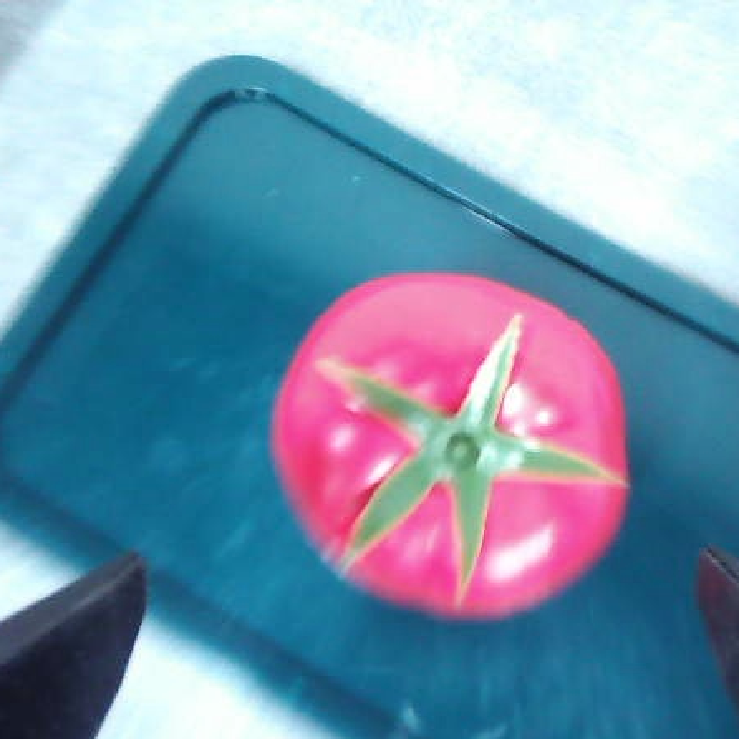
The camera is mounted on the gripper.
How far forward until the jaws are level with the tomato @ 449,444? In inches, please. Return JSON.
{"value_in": 1.1}
